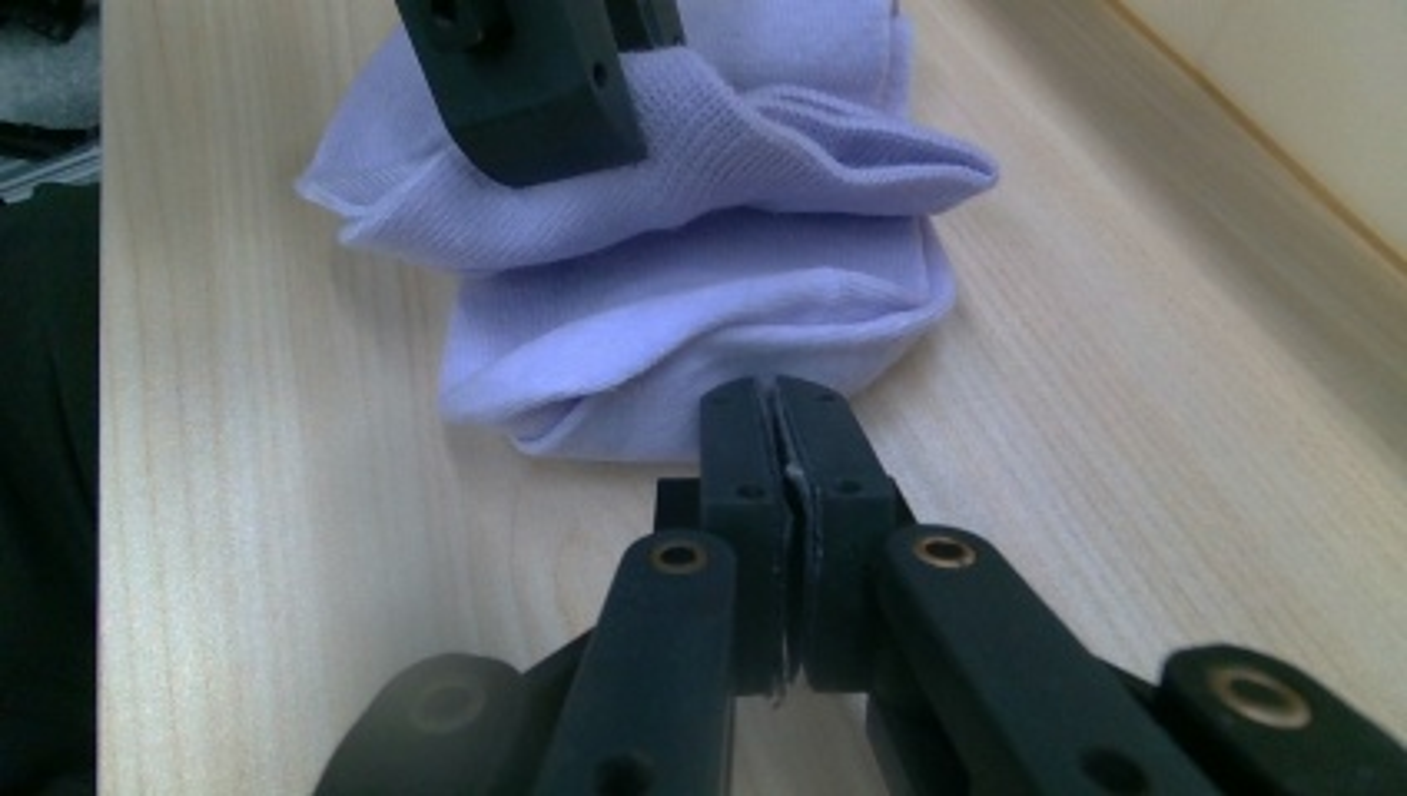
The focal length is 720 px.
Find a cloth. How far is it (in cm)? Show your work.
Position in the image: (681, 273)
Opposite edges: (411, 259), (968, 198)
Apparent span = √((968 - 411)² + (259 - 198)²) = 560 px
Physical span ≈ 8.1 cm
Depth = focal length · physical span / apparent span = 720 · 8.1 / 560 = 10.4 cm
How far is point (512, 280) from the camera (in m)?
0.10
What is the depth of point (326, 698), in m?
0.10
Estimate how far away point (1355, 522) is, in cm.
10.3
